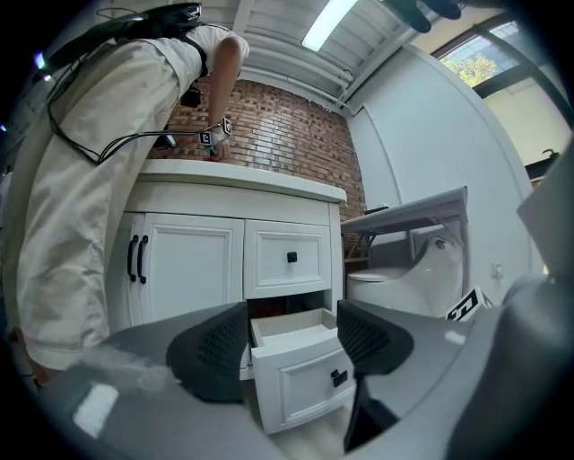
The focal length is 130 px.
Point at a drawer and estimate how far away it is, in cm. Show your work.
Position in the image: (285, 258)
Endpoints: (287, 223), (287, 295)
Size in pixels = 295 - 223 = 72 px
Actual size ≈ 21.6 cm
Depth = focal length × actual size / size in pixels = 130 × 21.6 / 72 = 39.0 cm
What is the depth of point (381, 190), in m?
1.072
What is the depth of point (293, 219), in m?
0.427
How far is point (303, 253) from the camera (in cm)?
42.2
